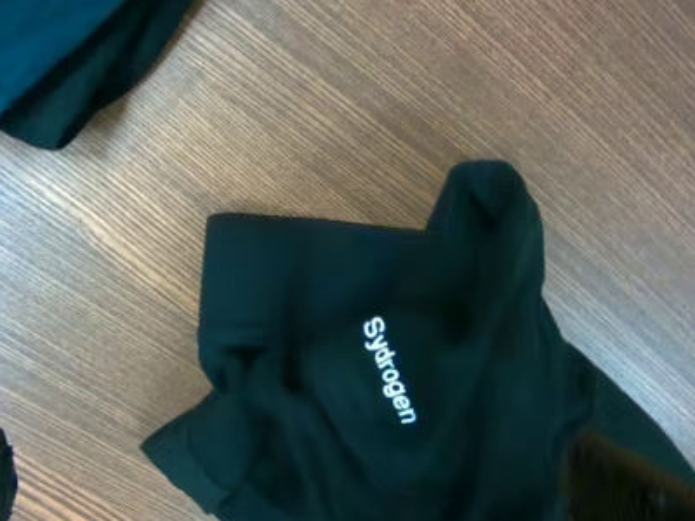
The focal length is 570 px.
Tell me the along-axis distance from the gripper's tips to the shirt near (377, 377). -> 6.4 inches
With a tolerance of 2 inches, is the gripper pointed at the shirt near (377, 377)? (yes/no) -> no
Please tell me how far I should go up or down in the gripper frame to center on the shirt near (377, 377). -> down by 4.4 inches
